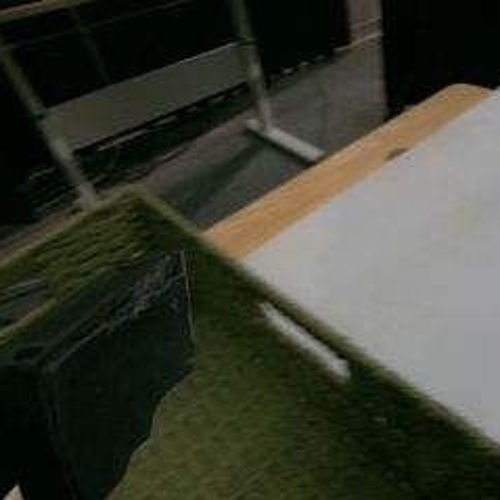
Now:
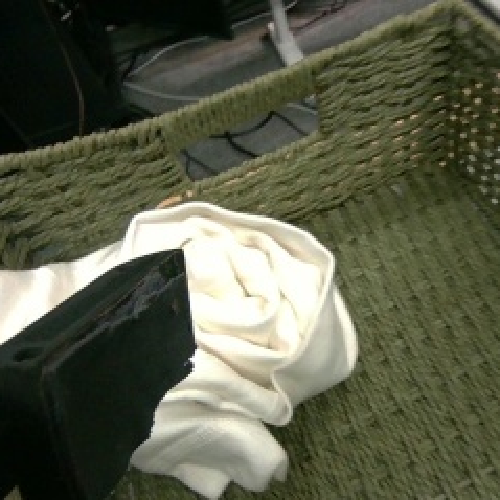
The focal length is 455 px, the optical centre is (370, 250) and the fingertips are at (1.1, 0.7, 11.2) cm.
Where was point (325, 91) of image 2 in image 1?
[43, 269]
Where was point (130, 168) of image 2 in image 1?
out of view
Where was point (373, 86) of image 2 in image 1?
[89, 255]
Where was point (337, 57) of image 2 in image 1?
[47, 243]
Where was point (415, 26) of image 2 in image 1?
[108, 208]
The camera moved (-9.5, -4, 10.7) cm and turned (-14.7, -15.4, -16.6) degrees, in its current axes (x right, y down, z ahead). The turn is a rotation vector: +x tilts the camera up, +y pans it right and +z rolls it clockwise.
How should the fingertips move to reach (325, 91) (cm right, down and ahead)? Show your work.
In image 1: (43, 269)
Lens distortion: small
Corrected for the turn = (43, 269) rotated by (14.7, 15.4, 16.6) degrees = (214, 87)
Disparity in x = 214 - 325 = -111 px
Pixels from centre = 214 - 370 = -156 px
Depth = (focal length * move right - pixels from centre * move ahead) / disparity = (455 * (-9.5) - (-156) * 10.7) / (-111) = (-4322.5 - (-1669.2)) / (-111) = -2653.3 / (-111) = 23.9 cm
Right of the camera = (x - centre x) * depth / focal length = (325 - 370) * 23.9 / 455 = -2.4 cm
Down from the camera = (y - centre y) * depth / focal length = (91 - 250) * 23.9 / 455 = -8.4 cm
From the fingertips = (right, down, depth) - fingertips = (-2.4, -8.4, 23.9) - (1.1, 0.7, 11.2) = (-3.5, -9.1, 12.7) cm
Is that point where the fingertips would close? no
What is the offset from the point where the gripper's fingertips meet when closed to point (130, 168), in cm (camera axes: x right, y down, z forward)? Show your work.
In image 1: out of view, so can't triangulate
Estimated depth ≈ 23.0 cm
Right of the camera = (x - centre x) * depth / focal length = (130 - 370) * 23.0 / 455 = -12.1 cm
Down from the camera = (y - centre y) * depth / focal length = (168 - 250) * 23.0 / 455 = -4.1 cm
From the fingertips = (right, down, depth) - fingertips = (-12.1, -4.1, 23.0) - (1.1, 0.7, 11.2) = (-13.2, -4.8, 11.8) cm
Is that point where the fingertips would close? no
